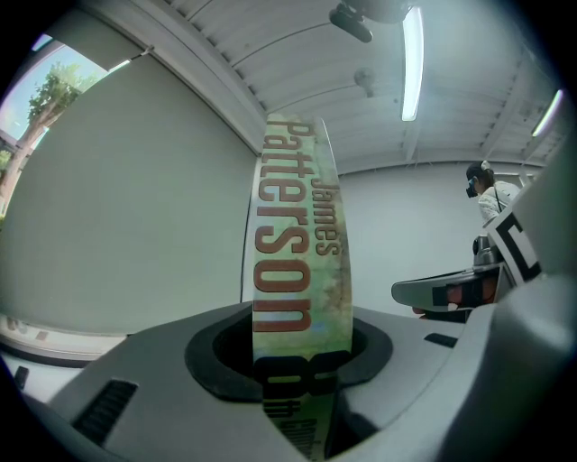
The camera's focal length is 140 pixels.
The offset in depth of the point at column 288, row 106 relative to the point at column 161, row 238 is 0.7 metres.
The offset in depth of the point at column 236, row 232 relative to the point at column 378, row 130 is -0.2 metres.
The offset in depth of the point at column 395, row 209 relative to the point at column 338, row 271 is 1.7 metres.
